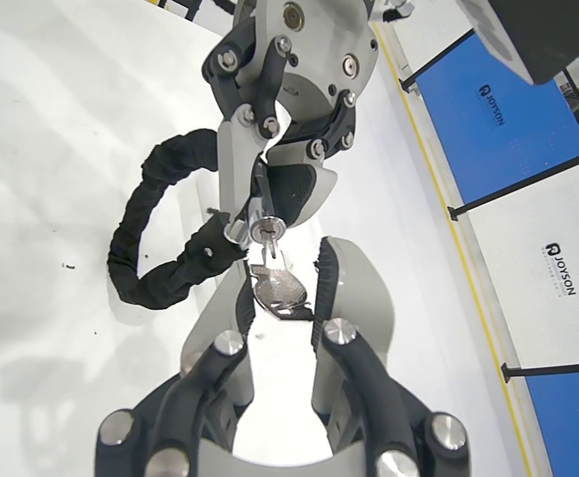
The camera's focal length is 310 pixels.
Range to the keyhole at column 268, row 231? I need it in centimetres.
14.9 centimetres.
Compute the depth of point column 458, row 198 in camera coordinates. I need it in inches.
116.1 inches.
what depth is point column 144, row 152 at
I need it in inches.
17.1 inches.
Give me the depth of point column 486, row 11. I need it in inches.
3.5 inches.
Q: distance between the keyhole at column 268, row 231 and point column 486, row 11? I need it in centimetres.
11.4 centimetres.
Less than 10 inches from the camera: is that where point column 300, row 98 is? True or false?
True.
